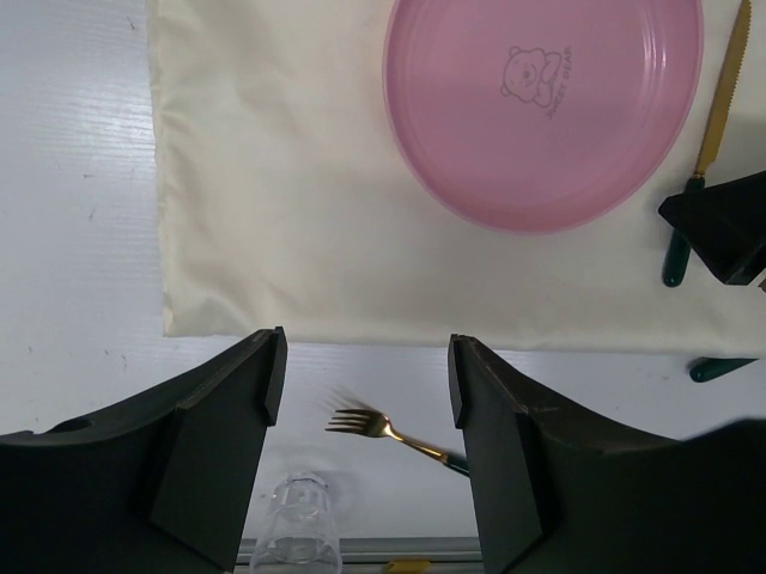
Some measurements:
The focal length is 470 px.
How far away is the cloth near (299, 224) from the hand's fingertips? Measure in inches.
7.4
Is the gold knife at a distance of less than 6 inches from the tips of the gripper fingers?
no
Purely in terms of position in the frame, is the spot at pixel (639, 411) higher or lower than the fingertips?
lower
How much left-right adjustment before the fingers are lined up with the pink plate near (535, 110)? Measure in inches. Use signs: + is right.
+4.2
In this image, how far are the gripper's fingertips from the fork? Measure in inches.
9.6
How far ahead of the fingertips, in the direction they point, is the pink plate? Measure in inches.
8.2
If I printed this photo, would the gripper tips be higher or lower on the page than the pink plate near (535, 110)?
lower
